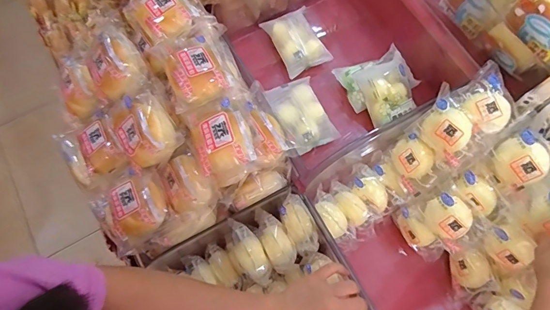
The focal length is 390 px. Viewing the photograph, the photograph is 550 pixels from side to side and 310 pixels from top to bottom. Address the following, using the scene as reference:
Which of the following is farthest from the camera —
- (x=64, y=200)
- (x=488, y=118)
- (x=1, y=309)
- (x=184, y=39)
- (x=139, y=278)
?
(x=64, y=200)

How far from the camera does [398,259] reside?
62.4 centimetres

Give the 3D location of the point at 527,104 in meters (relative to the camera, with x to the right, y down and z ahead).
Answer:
(0.312, -0.063, 0.479)

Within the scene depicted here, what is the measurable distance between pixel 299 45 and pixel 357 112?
16.0 centimetres

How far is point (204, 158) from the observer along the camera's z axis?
18.77 inches

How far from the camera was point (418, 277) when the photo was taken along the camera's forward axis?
609 millimetres

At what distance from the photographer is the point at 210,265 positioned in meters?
0.63

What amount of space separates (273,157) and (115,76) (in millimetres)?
237

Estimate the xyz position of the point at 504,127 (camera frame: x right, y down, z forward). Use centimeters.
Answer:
(29.0, -3.5, 48.9)

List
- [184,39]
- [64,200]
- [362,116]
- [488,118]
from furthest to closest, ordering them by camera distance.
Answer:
[64,200], [362,116], [184,39], [488,118]

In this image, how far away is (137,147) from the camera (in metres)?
0.48

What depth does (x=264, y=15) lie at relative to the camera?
747mm

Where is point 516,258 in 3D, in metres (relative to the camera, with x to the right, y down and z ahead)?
(0.308, 0.132, 0.494)

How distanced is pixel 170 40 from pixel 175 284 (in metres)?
0.33

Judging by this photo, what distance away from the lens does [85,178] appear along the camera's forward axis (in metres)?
0.58

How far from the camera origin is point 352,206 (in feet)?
1.87

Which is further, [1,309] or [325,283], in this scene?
[325,283]

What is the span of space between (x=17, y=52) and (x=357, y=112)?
1.85 metres

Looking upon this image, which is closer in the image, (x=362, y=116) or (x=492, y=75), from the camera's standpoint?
(x=492, y=75)

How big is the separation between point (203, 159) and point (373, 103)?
31.7 centimetres

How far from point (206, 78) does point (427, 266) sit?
1.448ft

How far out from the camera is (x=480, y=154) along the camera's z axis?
0.50 m
